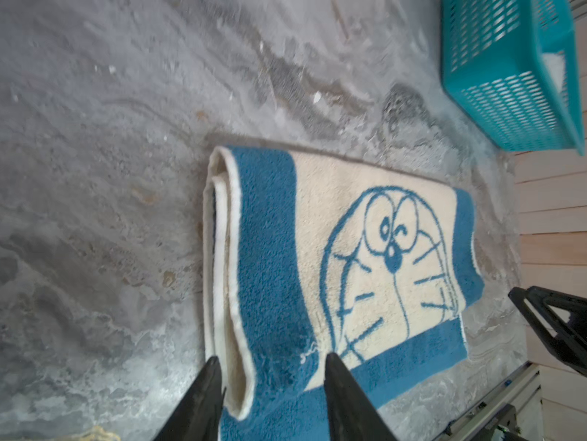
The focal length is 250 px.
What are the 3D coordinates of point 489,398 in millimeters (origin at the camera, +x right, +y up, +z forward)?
(314, -269, 419)

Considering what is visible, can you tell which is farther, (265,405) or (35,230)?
(265,405)

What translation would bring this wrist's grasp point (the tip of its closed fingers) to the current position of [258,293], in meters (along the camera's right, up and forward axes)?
(-0.013, 0.012, 0.056)

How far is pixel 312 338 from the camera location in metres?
0.166

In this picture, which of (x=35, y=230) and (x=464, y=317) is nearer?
(x=35, y=230)

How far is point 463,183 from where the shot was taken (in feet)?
1.397

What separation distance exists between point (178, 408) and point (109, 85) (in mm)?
152

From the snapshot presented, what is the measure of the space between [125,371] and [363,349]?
16.9cm

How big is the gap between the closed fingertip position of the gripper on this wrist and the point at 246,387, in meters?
0.050

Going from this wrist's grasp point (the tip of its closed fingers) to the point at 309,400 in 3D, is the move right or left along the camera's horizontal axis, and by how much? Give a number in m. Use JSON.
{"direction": "right", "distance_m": 0.020}

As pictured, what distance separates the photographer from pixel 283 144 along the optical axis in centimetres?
20.2

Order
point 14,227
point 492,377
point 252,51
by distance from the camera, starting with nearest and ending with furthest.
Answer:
point 14,227
point 252,51
point 492,377

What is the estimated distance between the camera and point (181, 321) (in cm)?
14.2

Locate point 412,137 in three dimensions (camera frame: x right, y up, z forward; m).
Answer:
(0.151, 0.099, 0.333)

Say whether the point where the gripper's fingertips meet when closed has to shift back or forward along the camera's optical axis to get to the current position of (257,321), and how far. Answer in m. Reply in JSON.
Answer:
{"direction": "forward", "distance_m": 0.053}

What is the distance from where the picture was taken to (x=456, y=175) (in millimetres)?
410

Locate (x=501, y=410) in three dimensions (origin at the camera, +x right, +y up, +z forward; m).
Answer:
(0.346, -0.297, 0.436)

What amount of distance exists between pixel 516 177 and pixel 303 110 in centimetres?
70.7

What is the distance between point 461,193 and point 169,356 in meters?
0.379

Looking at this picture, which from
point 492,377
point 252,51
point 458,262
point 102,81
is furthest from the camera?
point 492,377

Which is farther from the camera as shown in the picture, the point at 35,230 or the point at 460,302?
the point at 460,302

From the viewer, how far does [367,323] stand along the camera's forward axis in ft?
0.692

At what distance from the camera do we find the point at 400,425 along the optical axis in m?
0.266

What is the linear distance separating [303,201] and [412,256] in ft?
0.503

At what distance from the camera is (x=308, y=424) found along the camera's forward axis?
18.2 cm

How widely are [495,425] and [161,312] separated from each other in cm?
53.4

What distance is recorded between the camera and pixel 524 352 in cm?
55.9
